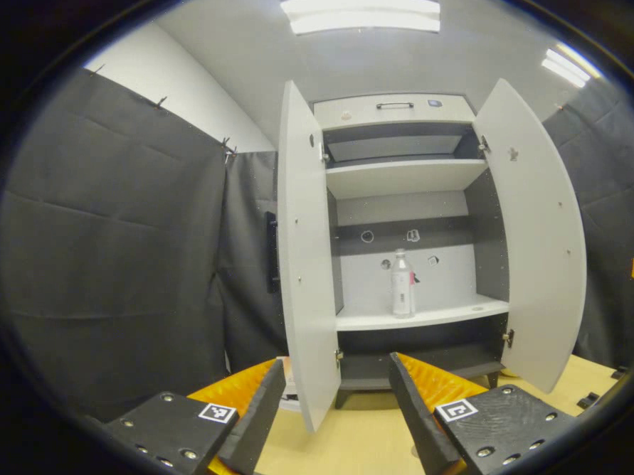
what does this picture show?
a wide-angle view of an open white cabinet with a clear bottle on one of its shelves, with a gripper's black and orange fingers in front.

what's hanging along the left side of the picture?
a black curtain

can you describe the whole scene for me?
a white cabinet stands with both doors wide open, and a clear bottle sits on one of its otherwise mostly empty shelves. dark curtains hang on either side, and bright lights shine from the ceiling. the two black and orange fingers of a gripper reach in from the bottom of the view, over a light tan floor.

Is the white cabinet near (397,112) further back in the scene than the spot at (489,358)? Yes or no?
yes

